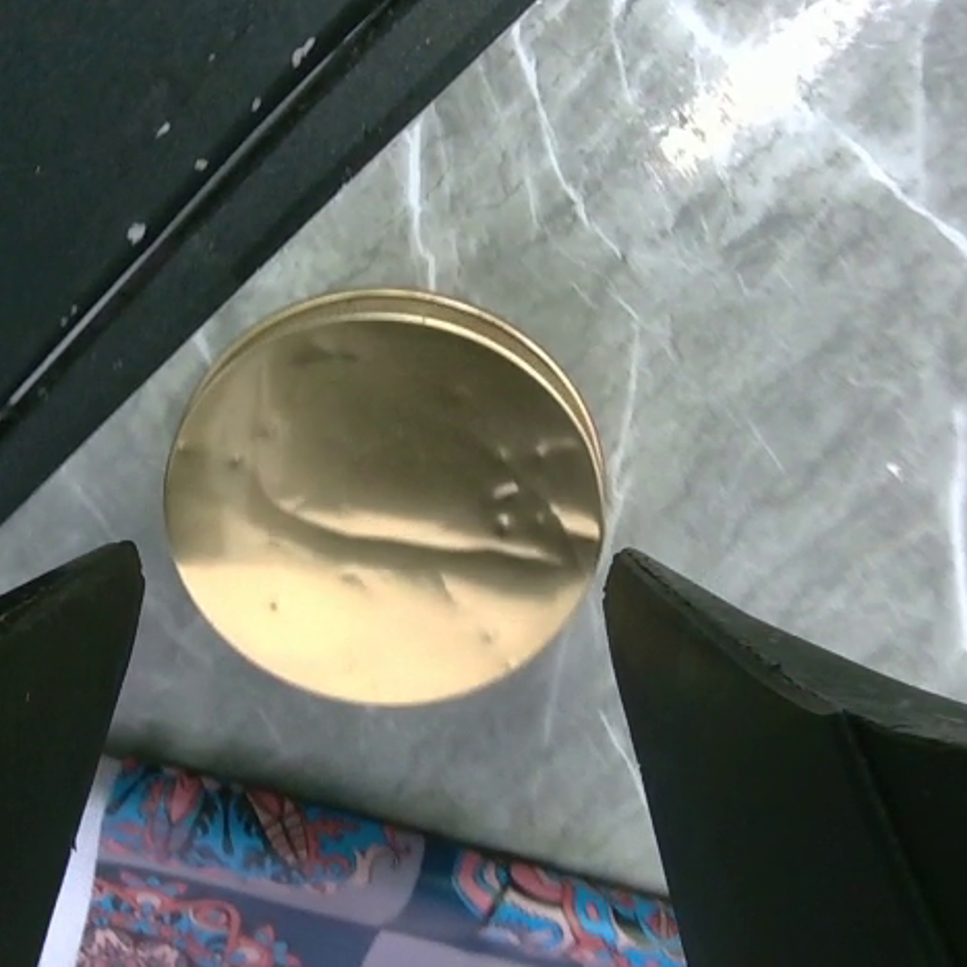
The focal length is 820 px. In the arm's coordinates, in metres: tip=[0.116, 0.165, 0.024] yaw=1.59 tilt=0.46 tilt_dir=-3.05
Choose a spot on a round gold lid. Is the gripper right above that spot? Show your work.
Round gold lid: at (384, 491)
Spot straight below the gripper: (366, 567)
Offset right in the image: about 0.003 m
Offset up in the image: about 0.017 m
Image right, in the arm's axes = (cos(yaw), sin(yaw)) = (cos(1.59), sin(1.59)) = (-0.019, 1.000)
Image up, in the arm's axes = (-sin(yaw), cos(yaw)) = (-1.000, -0.019)
Move = offset right * image right + offset up * image up = 0.003 * (-0.019, 1.000) + 0.017 * (-1.000, -0.019) = (-0.017, 0.003) m
New position = tip + move = (0.116, 0.165) + (-0.017, 0.003) = (0.099, 0.168) m
Length of the move = sqrt((-0.017)^2 + 0.003^2) = 0.017 m
Lined up (within 0.02 m)? 0.017 < 0.02, so yes
